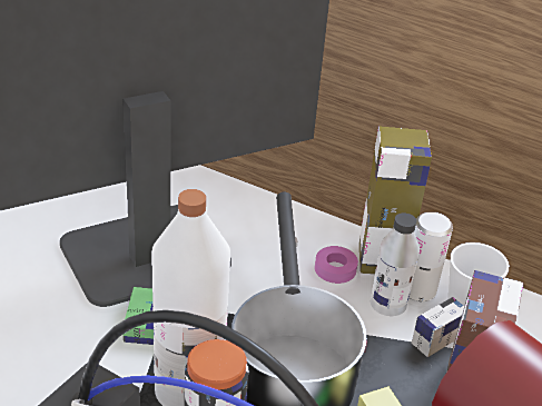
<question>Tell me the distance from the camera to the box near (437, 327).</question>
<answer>Roughly 4.1 feet from the viewpoint.</answer>
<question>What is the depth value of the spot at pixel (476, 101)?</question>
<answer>It's about 5.0 feet away.</answer>
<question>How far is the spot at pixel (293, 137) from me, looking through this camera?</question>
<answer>That's 4.6 feet.</answer>
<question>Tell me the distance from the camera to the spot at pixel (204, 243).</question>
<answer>3.3 feet.</answer>
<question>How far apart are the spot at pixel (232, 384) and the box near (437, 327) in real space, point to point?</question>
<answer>approx 1.1 feet</answer>
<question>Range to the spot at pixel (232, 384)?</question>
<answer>Roughly 3.4 feet.</answer>
